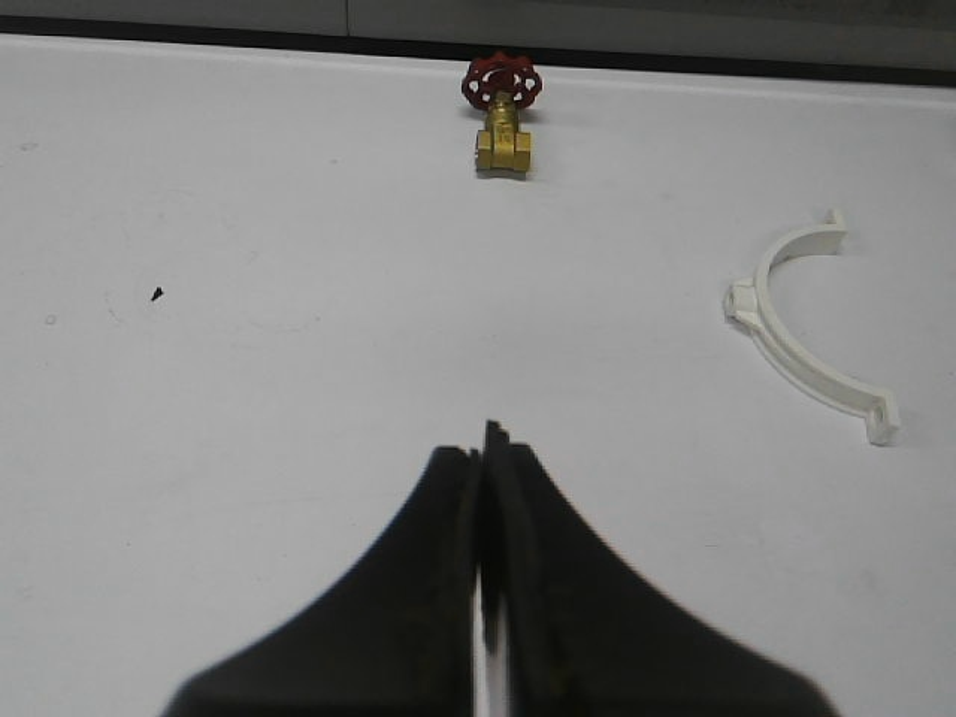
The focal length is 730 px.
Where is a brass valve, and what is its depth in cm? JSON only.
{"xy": [502, 85], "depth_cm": 47.9}
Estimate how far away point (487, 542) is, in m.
0.112
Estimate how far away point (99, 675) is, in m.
0.281
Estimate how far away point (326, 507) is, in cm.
32.7
